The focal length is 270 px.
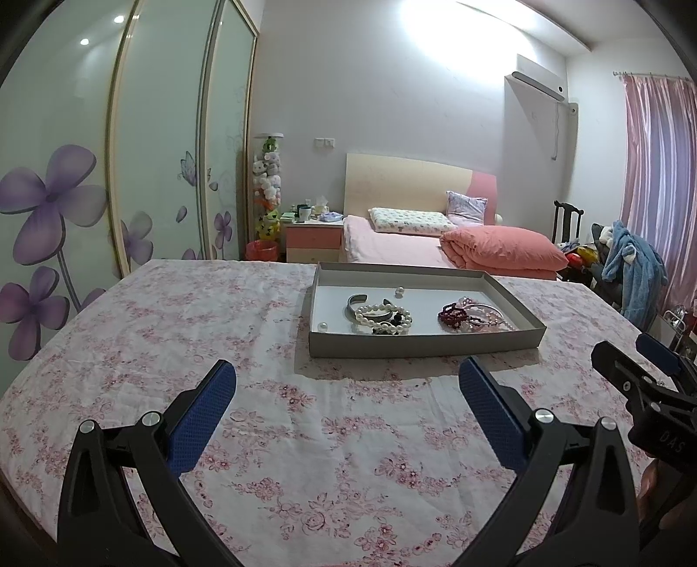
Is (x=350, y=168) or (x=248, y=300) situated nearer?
(x=248, y=300)

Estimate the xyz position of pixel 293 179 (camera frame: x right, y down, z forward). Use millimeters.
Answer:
(-471, -895, 2184)

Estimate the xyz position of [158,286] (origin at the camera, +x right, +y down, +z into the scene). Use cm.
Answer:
(-34.5, 0.7, 40.2)

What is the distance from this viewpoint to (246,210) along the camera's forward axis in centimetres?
218.8

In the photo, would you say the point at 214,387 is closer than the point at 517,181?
Yes

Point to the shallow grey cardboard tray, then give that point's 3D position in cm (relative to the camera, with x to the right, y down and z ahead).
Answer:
(418, 345), at (7.9, 6.9, 28.6)

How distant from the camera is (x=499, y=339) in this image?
292 mm

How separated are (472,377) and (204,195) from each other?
167.2 centimetres

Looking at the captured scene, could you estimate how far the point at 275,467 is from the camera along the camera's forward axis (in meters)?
0.164

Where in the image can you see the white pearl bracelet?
(384, 313)

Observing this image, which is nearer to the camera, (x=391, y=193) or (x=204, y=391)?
(x=204, y=391)

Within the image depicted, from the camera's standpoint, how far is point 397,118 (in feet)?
6.599

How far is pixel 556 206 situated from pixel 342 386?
2796 mm

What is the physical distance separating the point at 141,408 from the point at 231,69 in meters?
2.127

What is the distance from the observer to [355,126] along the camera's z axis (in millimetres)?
2028

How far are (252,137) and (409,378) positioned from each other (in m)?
2.357

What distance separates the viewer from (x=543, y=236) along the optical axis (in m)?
1.329

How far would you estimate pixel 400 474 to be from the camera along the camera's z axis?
0.165 metres

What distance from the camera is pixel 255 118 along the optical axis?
6.318 ft
